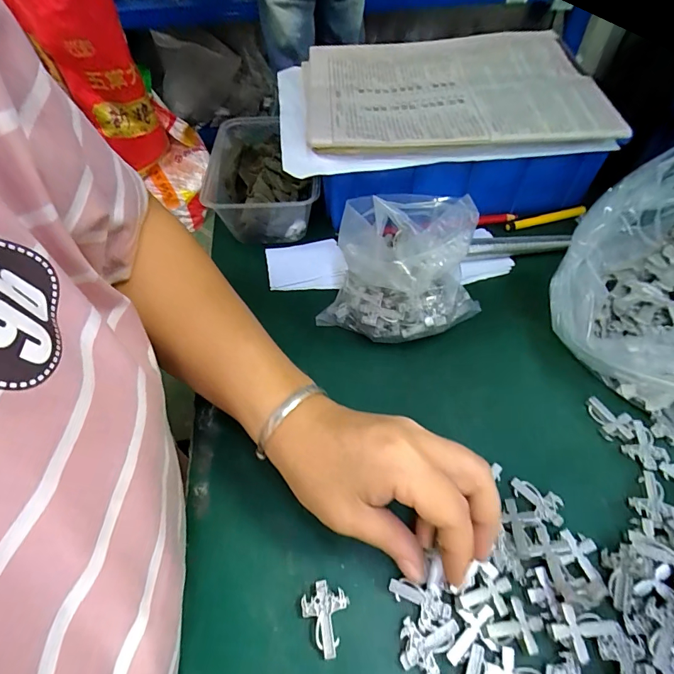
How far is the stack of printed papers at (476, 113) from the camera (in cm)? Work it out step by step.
Opposite edges: (279, 127), (607, 98)
Physical size: about 32.0 cm
Apparent size = sqrt((607 - 279)^2 + (127 - 98)^2) = 329 px
Focal length: about 400 px
Depth = focal length * physical size / apparent size = 400 * 32.0 / 329 = 38.9 cm
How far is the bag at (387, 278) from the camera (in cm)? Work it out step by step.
Opposite edges: (319, 313), (478, 312)
Physical size: about 12.9 cm
Apparent size = sqrt((478 - 319)^2 + (313 - 312)^2) = 159 px
Depth = focal length * physical size / apparent size = 400 * 12.9 / 159 = 32.5 cm
